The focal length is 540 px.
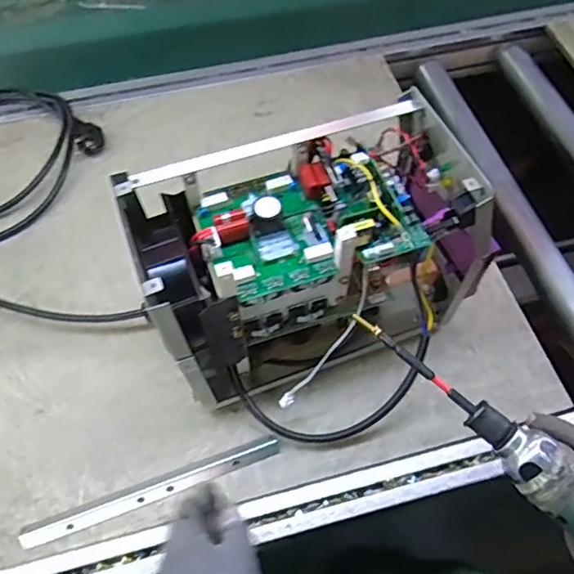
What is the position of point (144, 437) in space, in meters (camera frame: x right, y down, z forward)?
(-0.148, 0.157, 0.558)

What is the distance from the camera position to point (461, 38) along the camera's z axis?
0.919 m

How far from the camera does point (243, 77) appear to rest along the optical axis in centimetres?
85.4

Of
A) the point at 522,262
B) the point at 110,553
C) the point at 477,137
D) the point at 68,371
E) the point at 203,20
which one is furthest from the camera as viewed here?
the point at 203,20

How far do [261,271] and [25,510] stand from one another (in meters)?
0.342

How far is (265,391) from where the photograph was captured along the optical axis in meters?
0.584

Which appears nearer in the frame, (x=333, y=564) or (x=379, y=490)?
(x=379, y=490)

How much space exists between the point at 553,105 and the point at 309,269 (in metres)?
0.624

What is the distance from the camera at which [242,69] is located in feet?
2.842

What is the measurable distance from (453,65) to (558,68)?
0.168 m

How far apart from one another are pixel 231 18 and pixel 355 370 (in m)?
0.754

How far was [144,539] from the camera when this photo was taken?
1.677ft

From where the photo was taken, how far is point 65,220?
707 mm

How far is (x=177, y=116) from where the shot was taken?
0.808 metres

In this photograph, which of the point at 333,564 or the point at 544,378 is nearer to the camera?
the point at 544,378

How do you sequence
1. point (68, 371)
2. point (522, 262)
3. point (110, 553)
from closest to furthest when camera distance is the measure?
point (110, 553) → point (68, 371) → point (522, 262)

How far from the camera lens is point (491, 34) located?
0.913 metres

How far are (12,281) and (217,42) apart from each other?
62.2cm

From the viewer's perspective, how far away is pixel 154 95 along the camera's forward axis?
0.835 m

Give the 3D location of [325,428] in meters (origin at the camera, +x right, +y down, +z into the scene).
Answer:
(0.039, 0.146, 0.555)

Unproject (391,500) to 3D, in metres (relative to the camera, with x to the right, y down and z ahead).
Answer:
(0.103, 0.210, 0.531)

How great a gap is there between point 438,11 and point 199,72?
20.09 inches

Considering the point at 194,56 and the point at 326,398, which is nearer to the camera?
the point at 326,398
